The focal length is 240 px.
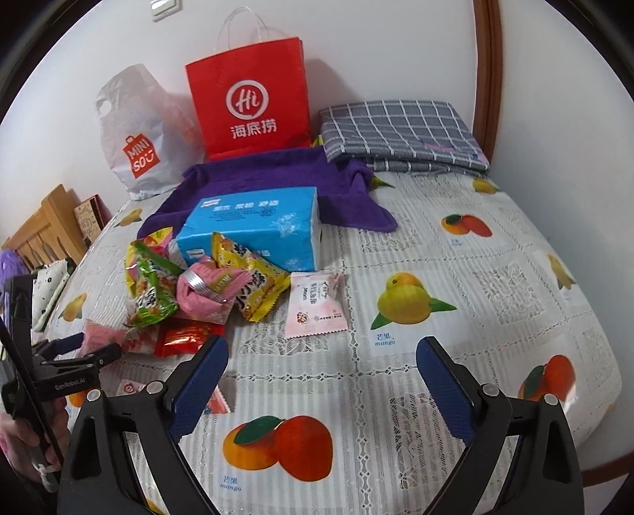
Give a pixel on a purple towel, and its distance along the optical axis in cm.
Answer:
[277, 174], 43.5 cm

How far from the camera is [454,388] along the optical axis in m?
0.069

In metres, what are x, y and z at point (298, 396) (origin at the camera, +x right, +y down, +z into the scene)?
(-0.018, 0.098, 0.170)

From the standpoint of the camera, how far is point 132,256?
0.227 metres

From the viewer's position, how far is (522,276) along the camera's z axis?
0.223 m

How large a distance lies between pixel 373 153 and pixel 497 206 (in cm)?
23.7

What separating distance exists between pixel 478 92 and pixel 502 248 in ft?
1.686

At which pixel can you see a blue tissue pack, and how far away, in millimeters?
(254, 226), 230 millimeters

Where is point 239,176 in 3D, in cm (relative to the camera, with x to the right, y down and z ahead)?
(-16.8, -18.9, 45.0)

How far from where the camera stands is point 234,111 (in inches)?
15.23

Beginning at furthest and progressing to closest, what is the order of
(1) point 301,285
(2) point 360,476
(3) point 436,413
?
(1) point 301,285, (3) point 436,413, (2) point 360,476

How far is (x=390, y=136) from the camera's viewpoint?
1.359 ft

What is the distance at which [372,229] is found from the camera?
297 millimetres

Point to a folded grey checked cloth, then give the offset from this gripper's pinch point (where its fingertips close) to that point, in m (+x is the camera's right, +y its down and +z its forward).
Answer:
[400, 135], offset (0.159, -0.310, 0.295)

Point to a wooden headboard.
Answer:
(44, 230)

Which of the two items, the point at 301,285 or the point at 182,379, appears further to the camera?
the point at 301,285

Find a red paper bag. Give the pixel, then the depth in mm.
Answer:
(250, 99), 371 mm

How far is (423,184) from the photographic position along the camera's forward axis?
0.388 metres

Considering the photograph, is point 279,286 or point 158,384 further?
point 279,286

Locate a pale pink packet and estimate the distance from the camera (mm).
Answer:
(315, 305), 212 mm

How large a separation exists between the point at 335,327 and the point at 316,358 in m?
0.032

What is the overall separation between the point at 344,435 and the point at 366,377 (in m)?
0.050

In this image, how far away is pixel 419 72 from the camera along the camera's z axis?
421 millimetres
